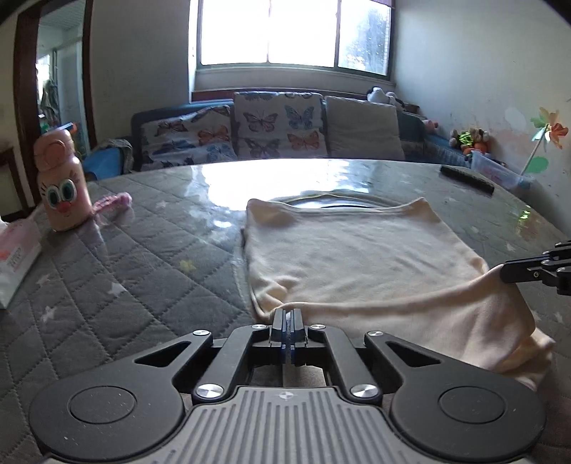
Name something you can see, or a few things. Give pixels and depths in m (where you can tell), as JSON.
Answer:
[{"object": "pink cartoon-faced bottle", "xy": [61, 189]}, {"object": "sofa", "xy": [278, 129], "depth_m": 1.613}, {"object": "cream garment", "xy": [350, 257], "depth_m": 0.282}, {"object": "pink cloth scrap", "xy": [112, 203], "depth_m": 0.339}]

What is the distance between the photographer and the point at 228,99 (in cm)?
176.2

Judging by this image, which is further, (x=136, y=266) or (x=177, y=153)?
(x=177, y=153)

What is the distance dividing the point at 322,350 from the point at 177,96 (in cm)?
201.2

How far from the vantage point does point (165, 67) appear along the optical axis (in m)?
1.393

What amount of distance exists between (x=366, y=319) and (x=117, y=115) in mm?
2092

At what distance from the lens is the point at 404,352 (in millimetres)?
84

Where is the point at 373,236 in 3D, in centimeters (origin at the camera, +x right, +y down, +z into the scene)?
(10.7, -1.8, 32.1)

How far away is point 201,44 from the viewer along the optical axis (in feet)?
6.158

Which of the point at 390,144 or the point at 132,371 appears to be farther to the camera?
the point at 390,144

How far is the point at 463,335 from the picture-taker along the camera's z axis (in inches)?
7.27

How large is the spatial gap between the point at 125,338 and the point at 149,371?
0.503 feet

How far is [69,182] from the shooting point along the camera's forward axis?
273 millimetres

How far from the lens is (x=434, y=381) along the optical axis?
0.058m

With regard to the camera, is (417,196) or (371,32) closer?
(417,196)

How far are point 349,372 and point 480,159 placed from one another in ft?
6.201

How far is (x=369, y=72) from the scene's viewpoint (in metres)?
2.349

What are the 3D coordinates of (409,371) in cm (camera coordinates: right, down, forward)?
(3.5, 3.5, 6.6)
